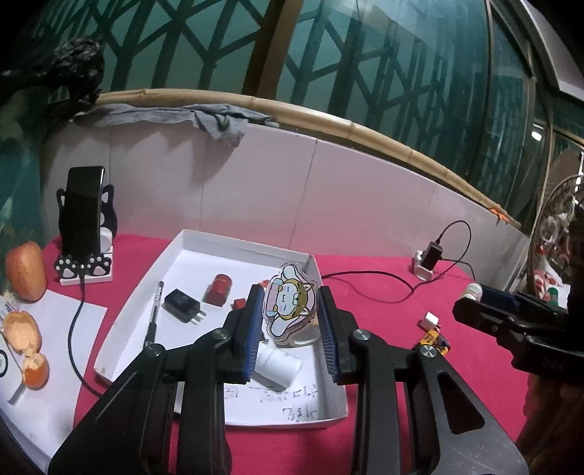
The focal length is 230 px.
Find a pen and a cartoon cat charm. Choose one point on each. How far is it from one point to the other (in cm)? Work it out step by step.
Pen: pixel (150, 334), depth ~ 21.4 cm
Cartoon cat charm: pixel (291, 296), depth ~ 11.4 cm
Offset in the image plane ~ 18.5 cm
Depth offset = 21.4 - 11.4 = 10.0 cm
Distance = sqrt(offset in the image plane**2 + depth offset**2) = sqrt(18.5**2 + 10.0**2) = 21.0 cm
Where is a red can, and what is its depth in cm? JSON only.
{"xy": [218, 292], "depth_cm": 28.9}
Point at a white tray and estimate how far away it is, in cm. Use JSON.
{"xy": [187, 266], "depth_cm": 35.9}
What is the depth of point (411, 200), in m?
0.529
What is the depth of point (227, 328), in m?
0.083
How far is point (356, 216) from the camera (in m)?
0.503
